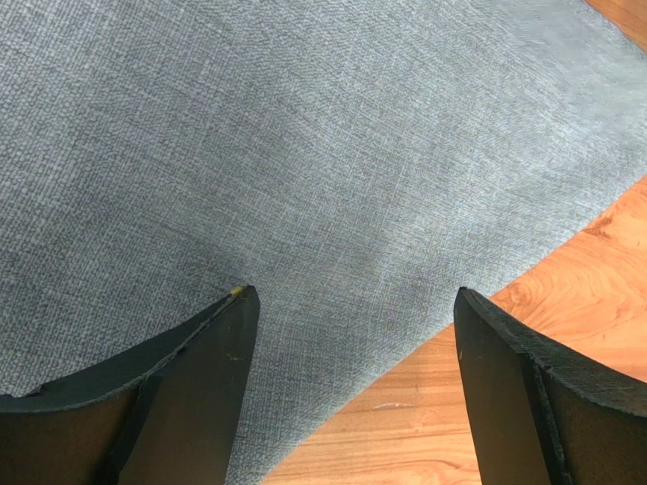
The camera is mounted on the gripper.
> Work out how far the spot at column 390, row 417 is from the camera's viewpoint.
About 7 in.
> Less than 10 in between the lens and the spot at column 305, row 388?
Yes.
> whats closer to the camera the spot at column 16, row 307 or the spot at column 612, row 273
The spot at column 16, row 307.
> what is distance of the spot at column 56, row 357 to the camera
About 5 in.
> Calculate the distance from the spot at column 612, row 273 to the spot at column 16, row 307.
About 10 in.
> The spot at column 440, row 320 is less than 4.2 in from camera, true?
No.
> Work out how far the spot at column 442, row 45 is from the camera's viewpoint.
About 7 in.
